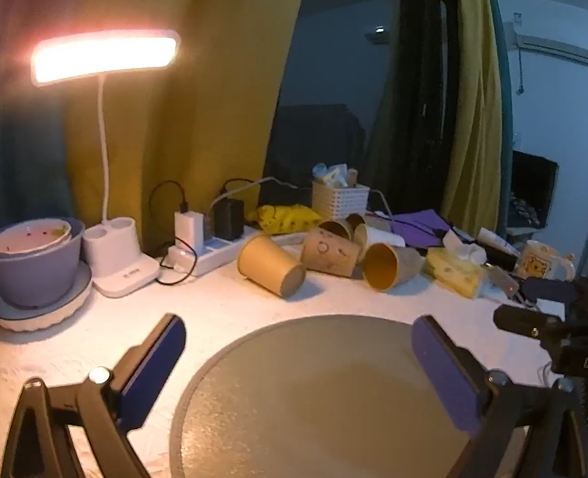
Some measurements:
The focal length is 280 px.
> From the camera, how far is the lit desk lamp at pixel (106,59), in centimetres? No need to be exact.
18 cm.
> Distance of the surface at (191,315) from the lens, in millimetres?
311 mm.
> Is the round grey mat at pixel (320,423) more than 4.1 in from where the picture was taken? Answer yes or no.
Yes.
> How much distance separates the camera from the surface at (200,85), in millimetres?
376 mm.
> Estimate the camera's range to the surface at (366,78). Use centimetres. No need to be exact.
96 cm.
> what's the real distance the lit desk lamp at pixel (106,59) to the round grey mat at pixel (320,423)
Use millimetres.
378 mm.
